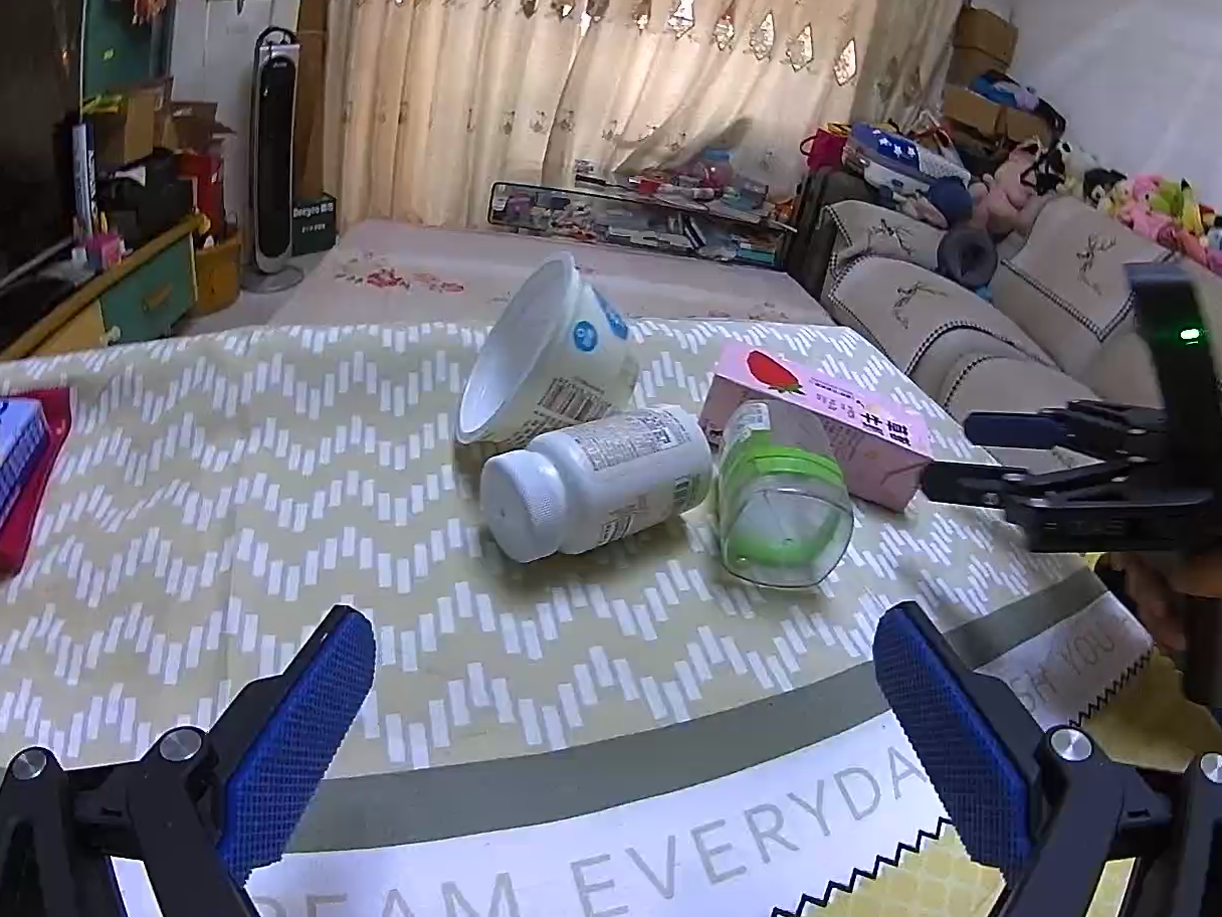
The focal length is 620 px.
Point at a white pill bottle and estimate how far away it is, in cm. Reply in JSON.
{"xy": [598, 479], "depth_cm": 21.0}
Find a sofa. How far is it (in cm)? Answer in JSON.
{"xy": [1075, 326], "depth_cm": 154.7}
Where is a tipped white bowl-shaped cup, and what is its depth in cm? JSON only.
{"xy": [548, 351], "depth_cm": 22.7}
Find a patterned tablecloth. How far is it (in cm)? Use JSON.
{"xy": [221, 487], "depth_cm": 21.5}
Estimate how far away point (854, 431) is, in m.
0.285
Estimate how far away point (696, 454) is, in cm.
23.4
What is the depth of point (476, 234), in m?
2.184
